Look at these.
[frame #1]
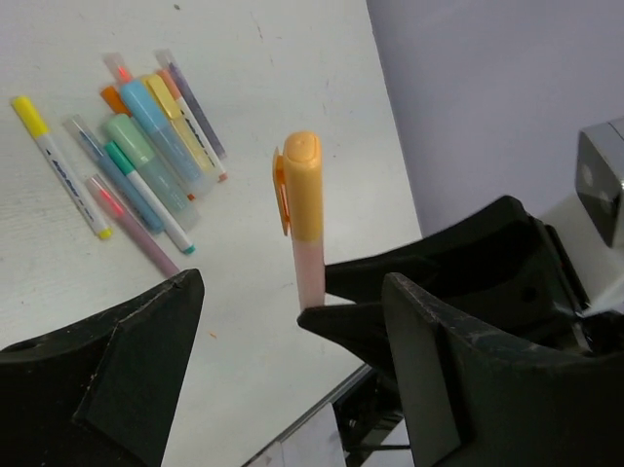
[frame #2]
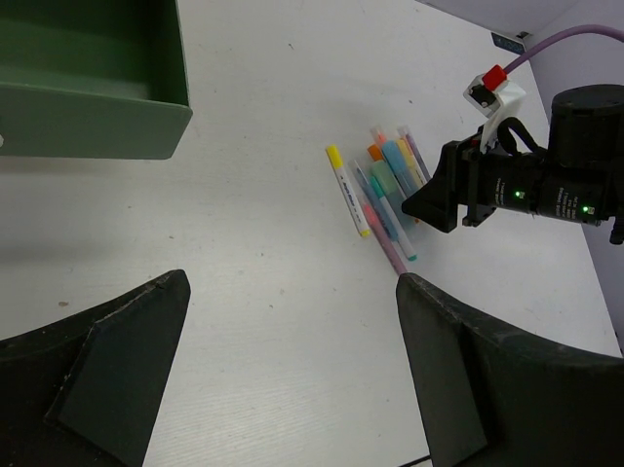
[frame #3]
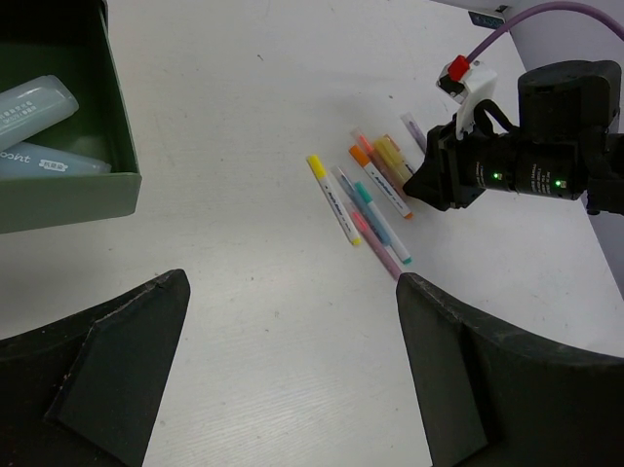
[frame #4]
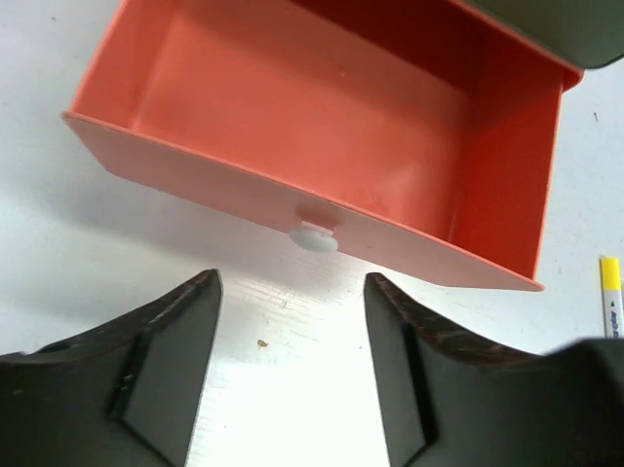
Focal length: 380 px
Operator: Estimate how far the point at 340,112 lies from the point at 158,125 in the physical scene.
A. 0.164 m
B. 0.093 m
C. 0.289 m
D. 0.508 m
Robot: B
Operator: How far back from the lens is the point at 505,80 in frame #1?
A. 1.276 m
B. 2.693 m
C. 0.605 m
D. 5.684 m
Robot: C
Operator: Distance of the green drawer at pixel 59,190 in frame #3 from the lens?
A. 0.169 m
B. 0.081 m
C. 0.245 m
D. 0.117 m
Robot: A
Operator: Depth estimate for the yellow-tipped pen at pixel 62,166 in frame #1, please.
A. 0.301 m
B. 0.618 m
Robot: A
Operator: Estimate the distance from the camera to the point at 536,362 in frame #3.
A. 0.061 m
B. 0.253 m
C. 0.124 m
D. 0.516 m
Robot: A
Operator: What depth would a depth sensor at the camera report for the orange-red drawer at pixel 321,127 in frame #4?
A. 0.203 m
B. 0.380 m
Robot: A
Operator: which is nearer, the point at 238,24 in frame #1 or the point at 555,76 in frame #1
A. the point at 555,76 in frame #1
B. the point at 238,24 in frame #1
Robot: B
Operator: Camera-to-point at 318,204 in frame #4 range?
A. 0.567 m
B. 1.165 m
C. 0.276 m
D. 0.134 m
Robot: D
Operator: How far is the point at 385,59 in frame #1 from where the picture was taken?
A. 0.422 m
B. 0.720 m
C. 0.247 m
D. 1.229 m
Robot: B
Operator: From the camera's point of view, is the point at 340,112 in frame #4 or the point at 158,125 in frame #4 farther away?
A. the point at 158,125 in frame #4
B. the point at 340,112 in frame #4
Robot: B
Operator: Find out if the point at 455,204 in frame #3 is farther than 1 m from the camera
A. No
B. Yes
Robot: A
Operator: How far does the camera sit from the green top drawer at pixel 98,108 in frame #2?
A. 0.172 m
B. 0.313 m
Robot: A
